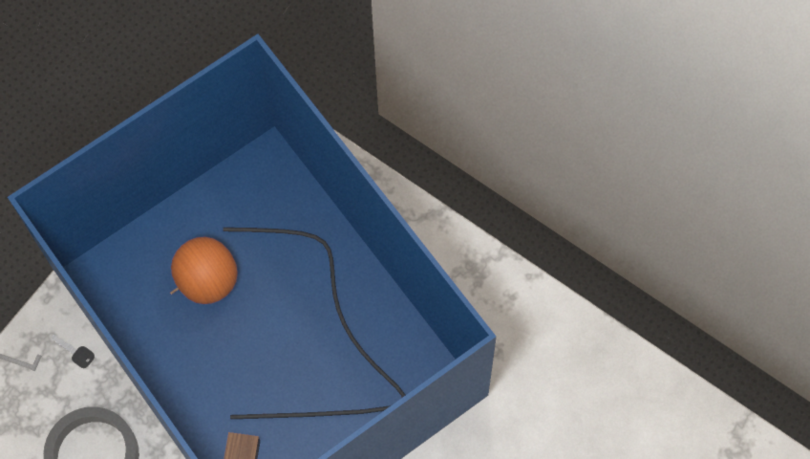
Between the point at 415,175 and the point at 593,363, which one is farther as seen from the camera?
the point at 415,175

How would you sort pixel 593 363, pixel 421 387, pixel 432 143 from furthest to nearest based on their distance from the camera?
pixel 432 143, pixel 593 363, pixel 421 387

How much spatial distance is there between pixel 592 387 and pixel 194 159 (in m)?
0.501

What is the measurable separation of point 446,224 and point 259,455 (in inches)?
13.00

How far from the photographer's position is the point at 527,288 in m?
1.858

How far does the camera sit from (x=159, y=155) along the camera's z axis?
179.7 centimetres

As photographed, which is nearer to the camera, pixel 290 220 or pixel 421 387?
pixel 421 387

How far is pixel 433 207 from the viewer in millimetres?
1893

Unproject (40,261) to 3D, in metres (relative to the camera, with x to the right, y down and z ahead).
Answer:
(-0.554, 0.049, 2.573)

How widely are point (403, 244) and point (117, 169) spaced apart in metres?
0.313

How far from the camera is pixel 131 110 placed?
2.659m

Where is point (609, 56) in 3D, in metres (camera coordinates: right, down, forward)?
(0.241, -0.202, 1.987)

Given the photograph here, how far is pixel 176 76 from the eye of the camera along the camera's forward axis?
2.678 metres

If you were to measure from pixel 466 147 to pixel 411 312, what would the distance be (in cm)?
71.8

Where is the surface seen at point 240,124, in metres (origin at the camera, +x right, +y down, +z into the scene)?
(-0.182, -0.115, 1.864)

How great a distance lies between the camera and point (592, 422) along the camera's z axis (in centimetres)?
180.5

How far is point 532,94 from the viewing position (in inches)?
87.20

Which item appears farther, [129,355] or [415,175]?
[415,175]

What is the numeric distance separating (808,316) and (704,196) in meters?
0.243

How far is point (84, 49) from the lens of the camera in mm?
2697

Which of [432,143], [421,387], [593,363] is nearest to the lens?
[421,387]

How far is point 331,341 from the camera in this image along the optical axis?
183.7 cm

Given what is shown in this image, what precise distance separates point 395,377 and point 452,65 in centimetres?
62.2
